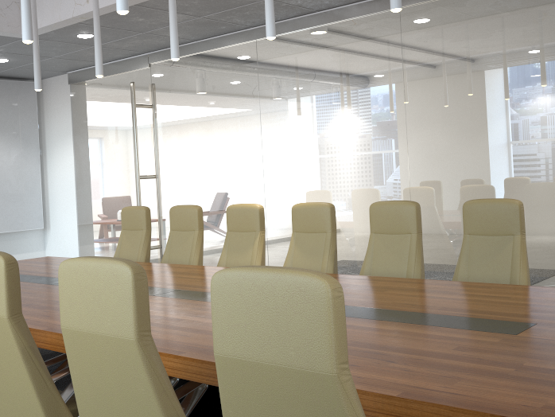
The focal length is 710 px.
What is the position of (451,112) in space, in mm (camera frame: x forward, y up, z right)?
(7149, 967, 1745)

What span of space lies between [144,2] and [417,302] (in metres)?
4.55

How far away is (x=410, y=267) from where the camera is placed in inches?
215

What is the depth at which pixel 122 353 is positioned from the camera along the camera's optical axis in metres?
2.38

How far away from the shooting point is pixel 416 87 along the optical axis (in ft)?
24.2

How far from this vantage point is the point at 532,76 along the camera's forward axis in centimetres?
663

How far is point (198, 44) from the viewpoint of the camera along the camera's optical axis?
9.27 m

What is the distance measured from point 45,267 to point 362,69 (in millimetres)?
3937

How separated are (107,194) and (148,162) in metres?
1.08

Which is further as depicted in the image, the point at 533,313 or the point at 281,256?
the point at 281,256

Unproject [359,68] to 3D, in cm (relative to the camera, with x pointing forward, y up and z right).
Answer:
(778, 155, 90)

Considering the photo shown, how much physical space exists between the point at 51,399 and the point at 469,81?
537 cm

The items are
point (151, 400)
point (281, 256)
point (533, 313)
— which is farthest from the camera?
point (281, 256)

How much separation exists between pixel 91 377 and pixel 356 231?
222 inches

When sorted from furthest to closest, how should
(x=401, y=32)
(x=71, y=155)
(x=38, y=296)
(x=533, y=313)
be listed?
(x=71, y=155)
(x=401, y=32)
(x=38, y=296)
(x=533, y=313)

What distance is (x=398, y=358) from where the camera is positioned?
2.90 m

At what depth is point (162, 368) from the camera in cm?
239

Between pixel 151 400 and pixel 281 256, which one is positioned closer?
pixel 151 400

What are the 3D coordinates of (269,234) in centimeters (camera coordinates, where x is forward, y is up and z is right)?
(876, -32, -10)

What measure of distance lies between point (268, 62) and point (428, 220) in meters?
2.81

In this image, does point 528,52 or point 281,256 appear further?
point 281,256

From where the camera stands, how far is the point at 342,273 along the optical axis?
26.6ft

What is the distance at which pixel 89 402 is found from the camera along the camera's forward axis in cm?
262
